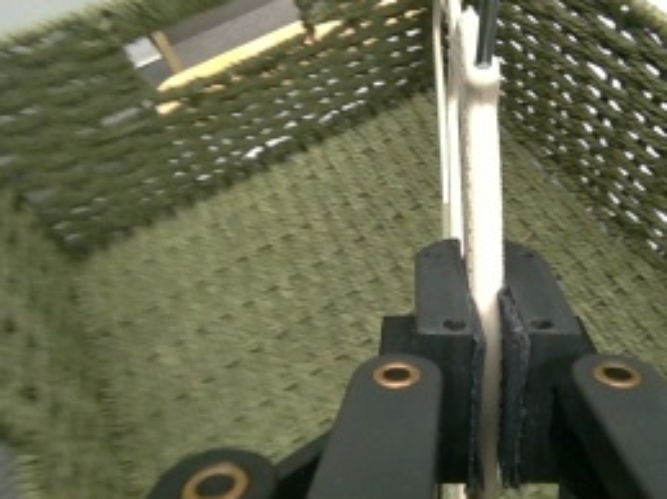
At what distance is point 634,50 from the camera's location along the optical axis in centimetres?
19.4

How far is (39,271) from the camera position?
281 mm

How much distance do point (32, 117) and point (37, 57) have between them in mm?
29

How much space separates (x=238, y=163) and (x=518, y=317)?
0.914 ft

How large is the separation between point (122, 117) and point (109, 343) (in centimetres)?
11.2

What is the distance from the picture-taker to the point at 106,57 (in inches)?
10.57

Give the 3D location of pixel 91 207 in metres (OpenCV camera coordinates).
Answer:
(-0.126, -0.022, 0.319)

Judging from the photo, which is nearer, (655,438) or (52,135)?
(655,438)

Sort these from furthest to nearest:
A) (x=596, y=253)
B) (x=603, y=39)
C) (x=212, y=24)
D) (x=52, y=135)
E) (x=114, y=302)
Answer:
(x=212, y=24) > (x=114, y=302) > (x=52, y=135) > (x=596, y=253) > (x=603, y=39)

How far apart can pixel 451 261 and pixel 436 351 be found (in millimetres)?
30

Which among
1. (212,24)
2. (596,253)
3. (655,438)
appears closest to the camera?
(655,438)

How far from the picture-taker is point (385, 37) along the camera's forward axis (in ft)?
1.05

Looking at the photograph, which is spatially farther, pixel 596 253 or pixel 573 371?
pixel 596 253

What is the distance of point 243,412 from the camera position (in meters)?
0.26

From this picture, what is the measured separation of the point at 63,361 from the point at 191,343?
55 millimetres

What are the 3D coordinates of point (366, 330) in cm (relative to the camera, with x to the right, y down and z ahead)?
(1.7, 3.9, 26.7)

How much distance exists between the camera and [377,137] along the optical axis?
13.21 inches

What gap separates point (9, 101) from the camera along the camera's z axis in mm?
266

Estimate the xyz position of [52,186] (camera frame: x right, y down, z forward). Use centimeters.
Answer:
(-13.8, -3.1, 30.2)

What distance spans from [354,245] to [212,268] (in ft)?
0.25

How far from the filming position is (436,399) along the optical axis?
0.220 ft

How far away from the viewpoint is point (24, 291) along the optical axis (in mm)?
254
